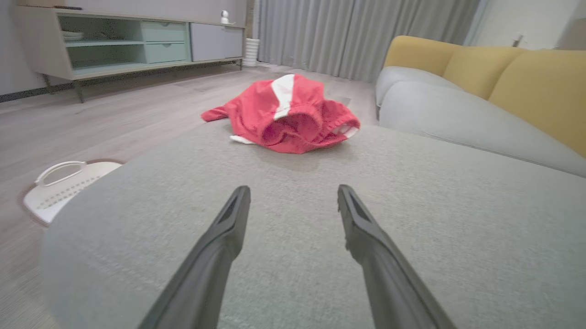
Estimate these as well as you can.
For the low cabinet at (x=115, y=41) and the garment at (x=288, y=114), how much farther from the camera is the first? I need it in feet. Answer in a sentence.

Depth difference is 3.8 ft.

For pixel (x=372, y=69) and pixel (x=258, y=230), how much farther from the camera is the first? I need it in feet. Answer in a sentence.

Depth difference is 10.6 ft.

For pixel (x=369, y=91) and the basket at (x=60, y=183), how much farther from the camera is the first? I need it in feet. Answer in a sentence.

Depth difference is 7.5 ft.

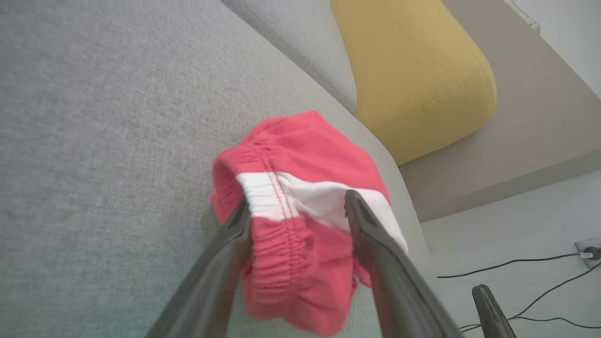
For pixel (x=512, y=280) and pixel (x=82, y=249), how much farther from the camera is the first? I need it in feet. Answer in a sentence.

Depth difference is 2.0 ft.

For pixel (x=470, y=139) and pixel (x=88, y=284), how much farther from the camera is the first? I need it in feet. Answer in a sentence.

Depth difference is 2.3 ft.

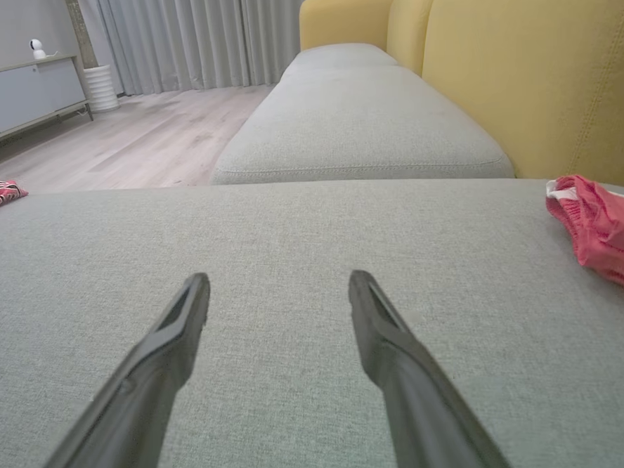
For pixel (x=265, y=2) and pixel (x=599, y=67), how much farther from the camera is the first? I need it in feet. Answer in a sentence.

Depth difference is 9.2 ft.

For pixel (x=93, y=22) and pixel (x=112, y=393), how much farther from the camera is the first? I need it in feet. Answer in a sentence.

Depth difference is 10.4 ft.

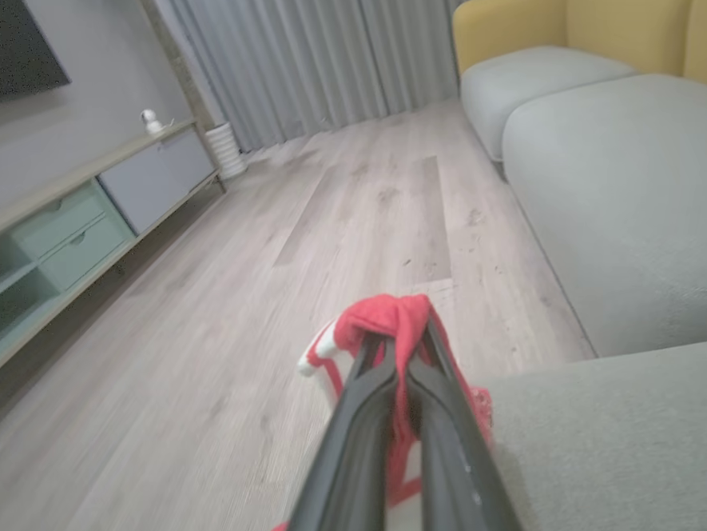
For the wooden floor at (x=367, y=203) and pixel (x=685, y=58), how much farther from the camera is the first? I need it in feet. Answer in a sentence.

Depth difference is 2.5 ft.

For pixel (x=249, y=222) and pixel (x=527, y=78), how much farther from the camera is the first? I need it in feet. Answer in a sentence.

Depth difference is 2.2 ft.

